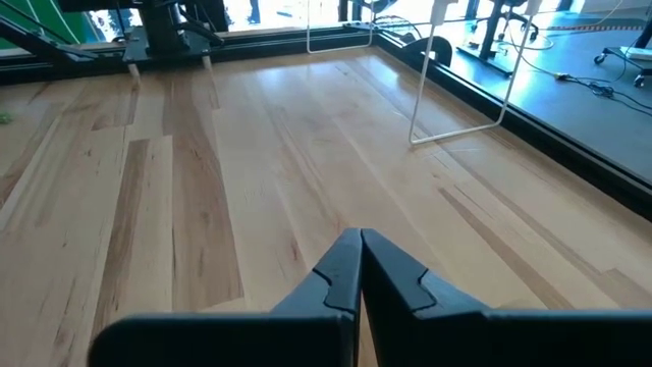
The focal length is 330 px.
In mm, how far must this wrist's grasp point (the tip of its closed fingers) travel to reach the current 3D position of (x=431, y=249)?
154

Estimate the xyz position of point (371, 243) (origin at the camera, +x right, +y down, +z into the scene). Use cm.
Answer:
(1.1, 1.6, 9.2)

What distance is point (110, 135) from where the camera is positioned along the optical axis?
365 mm

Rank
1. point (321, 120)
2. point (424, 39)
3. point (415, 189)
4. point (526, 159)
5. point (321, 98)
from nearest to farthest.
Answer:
1. point (415, 189)
2. point (526, 159)
3. point (321, 120)
4. point (321, 98)
5. point (424, 39)

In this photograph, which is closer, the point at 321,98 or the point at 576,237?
the point at 576,237

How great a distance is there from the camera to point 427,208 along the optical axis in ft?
0.920

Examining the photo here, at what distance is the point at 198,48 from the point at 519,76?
2.945 meters

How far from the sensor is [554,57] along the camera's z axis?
3.122 m

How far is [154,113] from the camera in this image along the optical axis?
40.5 centimetres

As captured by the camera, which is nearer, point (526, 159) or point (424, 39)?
point (526, 159)

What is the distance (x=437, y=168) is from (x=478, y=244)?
0.317ft

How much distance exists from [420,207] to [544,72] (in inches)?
127.09

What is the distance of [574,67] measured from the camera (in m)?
2.927

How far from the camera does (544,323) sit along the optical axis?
3.5 centimetres

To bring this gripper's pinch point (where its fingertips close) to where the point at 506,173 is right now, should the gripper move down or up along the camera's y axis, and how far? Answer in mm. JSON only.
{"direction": "up", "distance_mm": 29}

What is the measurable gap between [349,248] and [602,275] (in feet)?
0.771

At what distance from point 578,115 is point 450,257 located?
101.17 inches

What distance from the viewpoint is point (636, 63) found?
9.376 ft

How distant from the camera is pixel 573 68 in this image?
2.904 metres

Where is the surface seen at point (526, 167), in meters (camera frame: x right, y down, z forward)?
(0.192, -0.016, 0.329)

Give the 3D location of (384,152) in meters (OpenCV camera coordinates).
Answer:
(0.054, -0.033, 0.345)

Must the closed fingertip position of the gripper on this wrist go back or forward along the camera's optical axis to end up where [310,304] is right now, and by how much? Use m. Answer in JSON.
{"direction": "back", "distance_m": 0.049}

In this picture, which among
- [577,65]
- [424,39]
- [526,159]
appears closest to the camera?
[526,159]

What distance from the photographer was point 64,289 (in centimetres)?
21.5

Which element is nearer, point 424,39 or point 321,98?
point 321,98

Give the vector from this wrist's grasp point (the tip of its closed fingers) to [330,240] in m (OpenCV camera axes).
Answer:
(-0.012, 0.024, 0.142)

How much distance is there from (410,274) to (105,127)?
42.0cm
